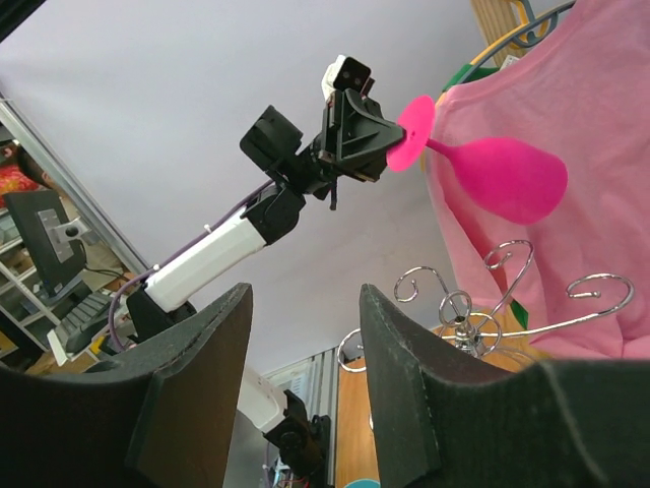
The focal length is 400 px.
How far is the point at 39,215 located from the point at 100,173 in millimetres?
149

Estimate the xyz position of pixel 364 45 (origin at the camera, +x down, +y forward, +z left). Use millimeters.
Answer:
(-347, 696, -74)

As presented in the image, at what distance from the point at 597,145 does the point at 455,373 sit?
0.607 metres

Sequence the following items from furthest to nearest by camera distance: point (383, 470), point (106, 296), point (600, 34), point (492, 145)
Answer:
point (106, 296) > point (600, 34) > point (492, 145) > point (383, 470)

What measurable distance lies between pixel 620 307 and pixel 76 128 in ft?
3.265

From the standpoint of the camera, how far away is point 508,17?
20.31 inches

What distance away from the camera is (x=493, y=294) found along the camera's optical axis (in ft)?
1.834

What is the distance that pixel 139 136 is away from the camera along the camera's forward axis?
796 millimetres

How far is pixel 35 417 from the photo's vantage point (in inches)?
1.64

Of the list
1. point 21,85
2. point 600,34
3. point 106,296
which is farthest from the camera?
point 106,296

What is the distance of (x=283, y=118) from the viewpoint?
506 millimetres

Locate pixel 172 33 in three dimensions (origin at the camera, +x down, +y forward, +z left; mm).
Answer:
(-377, 709, 271)

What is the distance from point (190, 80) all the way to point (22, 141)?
380 mm

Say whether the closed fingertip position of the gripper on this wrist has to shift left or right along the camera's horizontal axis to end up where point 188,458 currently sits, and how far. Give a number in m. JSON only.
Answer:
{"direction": "left", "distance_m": 0.020}

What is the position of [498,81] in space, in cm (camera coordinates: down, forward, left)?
(-19.7, 48.5, -21.8)

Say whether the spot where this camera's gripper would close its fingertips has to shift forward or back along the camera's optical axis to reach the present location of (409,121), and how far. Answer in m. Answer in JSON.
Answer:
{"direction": "forward", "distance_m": 0.237}

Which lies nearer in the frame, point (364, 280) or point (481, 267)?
point (481, 267)

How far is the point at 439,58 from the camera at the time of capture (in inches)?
27.48

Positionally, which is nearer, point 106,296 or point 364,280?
point 364,280

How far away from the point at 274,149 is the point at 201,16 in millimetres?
377

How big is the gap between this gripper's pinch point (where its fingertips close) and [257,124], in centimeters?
38.6

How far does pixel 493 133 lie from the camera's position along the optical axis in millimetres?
489

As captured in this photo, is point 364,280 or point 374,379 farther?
point 364,280

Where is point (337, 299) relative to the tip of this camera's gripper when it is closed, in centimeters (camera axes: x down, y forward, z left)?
(11.8, 78.7, -4.3)

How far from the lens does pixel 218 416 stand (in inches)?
4.01

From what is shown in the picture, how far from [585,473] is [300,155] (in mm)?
513

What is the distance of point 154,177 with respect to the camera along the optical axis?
0.831 meters
